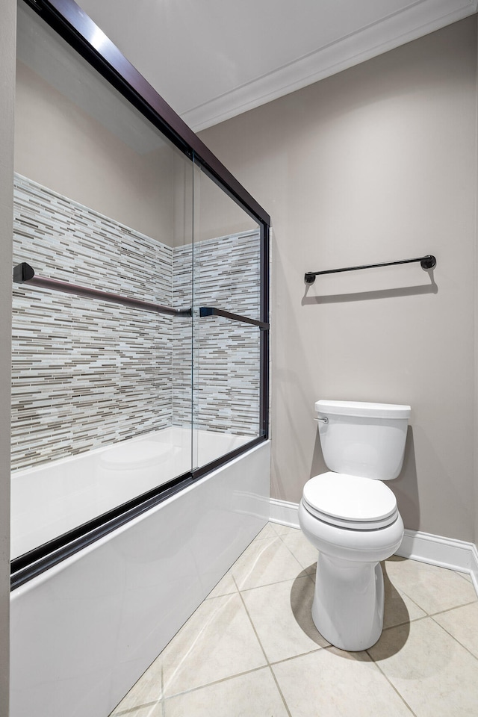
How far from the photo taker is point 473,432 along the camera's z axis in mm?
1562

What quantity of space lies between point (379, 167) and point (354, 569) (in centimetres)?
178

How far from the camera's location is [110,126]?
1219 mm

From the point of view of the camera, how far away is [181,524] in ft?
4.00

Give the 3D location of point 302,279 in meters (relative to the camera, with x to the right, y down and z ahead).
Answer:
(0.35, -0.44, 1.96)

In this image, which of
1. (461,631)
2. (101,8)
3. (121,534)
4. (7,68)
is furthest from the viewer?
(101,8)

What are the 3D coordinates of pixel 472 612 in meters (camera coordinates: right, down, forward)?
(0.89, 0.96, 1.34)

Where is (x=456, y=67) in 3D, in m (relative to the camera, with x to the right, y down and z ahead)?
(0.98, -1.31, 1.59)

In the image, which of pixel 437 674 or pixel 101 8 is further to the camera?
pixel 101 8

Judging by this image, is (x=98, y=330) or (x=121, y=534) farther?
(x=98, y=330)

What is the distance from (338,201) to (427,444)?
1300 millimetres

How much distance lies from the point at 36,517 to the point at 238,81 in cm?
232

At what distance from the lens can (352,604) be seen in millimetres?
1178

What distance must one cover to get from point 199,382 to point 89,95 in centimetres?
105

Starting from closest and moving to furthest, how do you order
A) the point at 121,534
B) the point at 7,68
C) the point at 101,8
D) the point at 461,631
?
1. the point at 7,68
2. the point at 121,534
3. the point at 461,631
4. the point at 101,8

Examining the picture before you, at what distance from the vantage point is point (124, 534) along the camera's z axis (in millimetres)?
959

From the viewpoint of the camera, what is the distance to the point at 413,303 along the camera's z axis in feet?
5.53

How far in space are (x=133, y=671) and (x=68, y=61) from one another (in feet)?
5.61

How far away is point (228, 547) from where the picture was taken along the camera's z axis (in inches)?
61.7

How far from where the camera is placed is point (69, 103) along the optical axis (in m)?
1.11

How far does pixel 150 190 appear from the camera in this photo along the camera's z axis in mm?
1473

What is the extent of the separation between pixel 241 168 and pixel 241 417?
1498 mm

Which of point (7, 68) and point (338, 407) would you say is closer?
point (7, 68)
